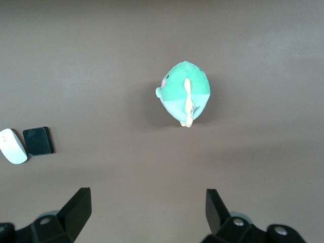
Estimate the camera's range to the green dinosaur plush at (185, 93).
38.4 cm.
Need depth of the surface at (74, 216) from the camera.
12.2 cm.
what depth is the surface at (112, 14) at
53.6 cm.
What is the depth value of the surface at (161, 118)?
57.6 cm.
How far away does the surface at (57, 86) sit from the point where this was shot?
57.3 cm.
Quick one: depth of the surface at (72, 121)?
58.8 cm.
